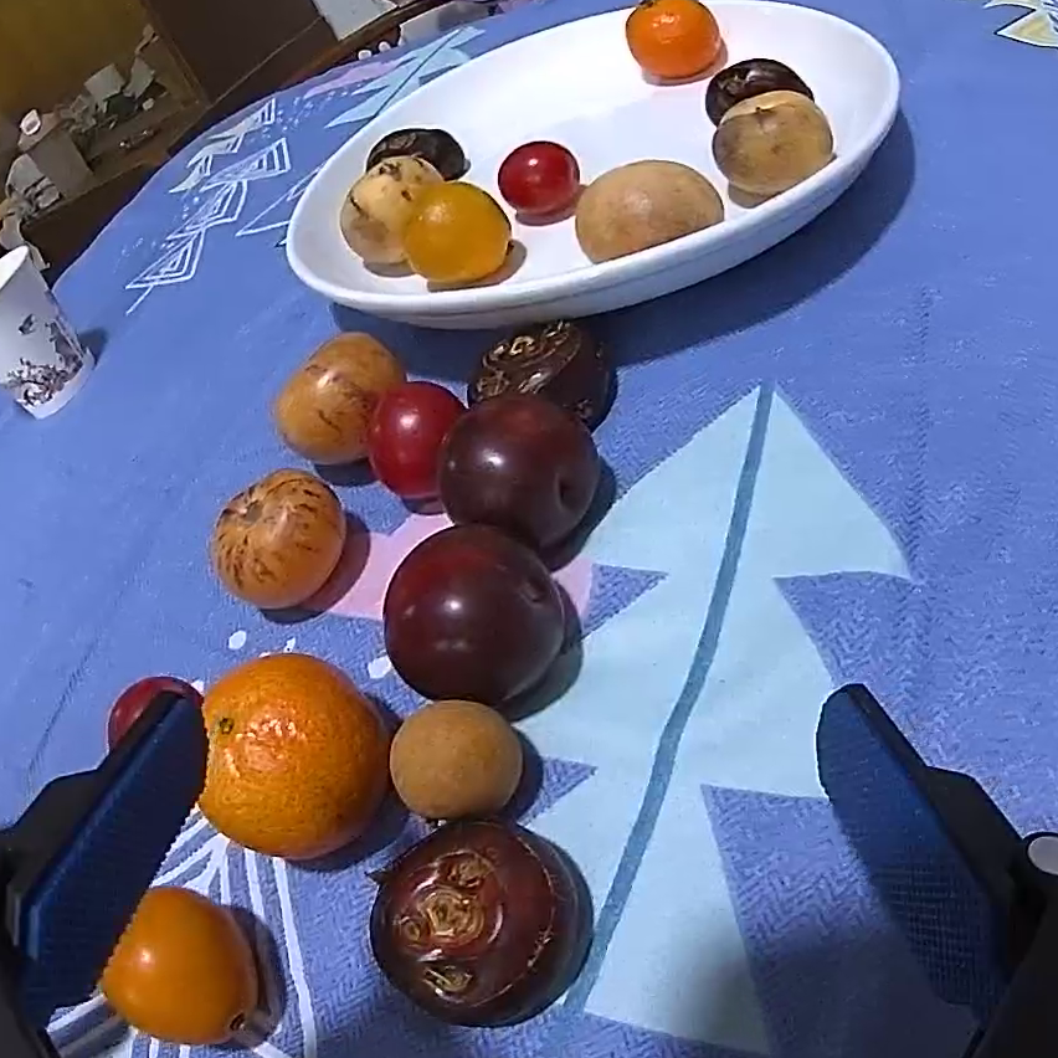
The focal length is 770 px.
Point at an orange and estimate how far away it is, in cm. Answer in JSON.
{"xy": [293, 740], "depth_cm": 14.5}
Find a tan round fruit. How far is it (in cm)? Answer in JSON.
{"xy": [458, 758], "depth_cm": 14.3}
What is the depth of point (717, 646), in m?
0.163
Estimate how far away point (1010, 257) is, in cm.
19.8
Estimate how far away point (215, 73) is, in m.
1.104
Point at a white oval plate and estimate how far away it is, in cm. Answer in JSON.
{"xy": [569, 85], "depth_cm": 36.1}
